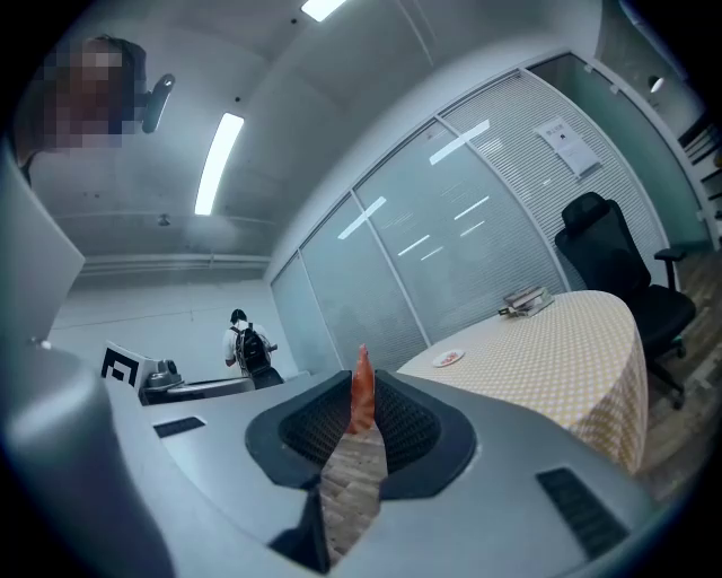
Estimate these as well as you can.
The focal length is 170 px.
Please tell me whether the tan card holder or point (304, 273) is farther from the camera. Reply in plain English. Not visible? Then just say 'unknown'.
unknown
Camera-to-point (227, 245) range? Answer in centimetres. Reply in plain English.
Point (227, 245) sits 251 cm from the camera.
